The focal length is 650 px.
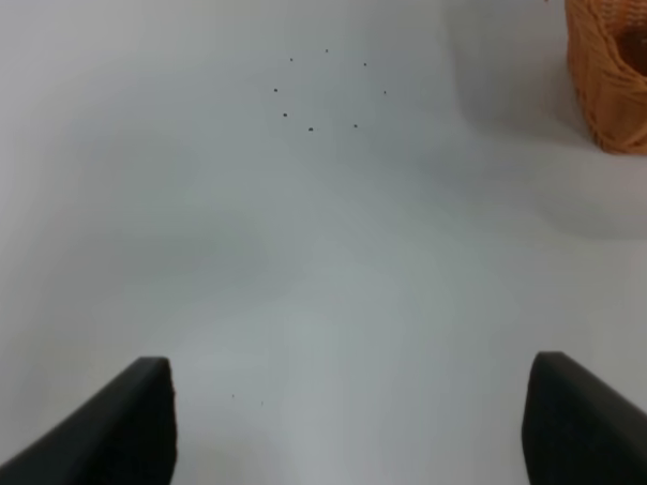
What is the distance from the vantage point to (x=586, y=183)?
1.498 ft

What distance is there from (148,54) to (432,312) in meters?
0.30

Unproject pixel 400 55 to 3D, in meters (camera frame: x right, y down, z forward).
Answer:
(0.062, -0.151, 0.524)

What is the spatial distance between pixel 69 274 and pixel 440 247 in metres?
0.24

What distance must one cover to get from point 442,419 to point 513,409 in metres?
0.04

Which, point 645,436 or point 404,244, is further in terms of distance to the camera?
point 404,244

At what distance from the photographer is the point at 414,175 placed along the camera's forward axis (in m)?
0.46

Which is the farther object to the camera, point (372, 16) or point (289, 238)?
point (372, 16)

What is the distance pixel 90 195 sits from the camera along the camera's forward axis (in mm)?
445

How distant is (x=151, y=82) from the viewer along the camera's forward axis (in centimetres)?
50.2

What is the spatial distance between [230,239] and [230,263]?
1.9 centimetres

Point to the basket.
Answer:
[617,78]

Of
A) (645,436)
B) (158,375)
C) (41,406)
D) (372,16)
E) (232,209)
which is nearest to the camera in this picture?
(645,436)

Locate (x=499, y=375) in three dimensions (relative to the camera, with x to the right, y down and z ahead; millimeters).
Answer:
(103, 78, 380)

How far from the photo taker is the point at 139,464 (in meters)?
0.10

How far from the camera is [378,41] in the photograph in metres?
0.53

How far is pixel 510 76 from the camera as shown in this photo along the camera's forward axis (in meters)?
0.51

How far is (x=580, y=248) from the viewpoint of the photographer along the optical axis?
1.405 ft
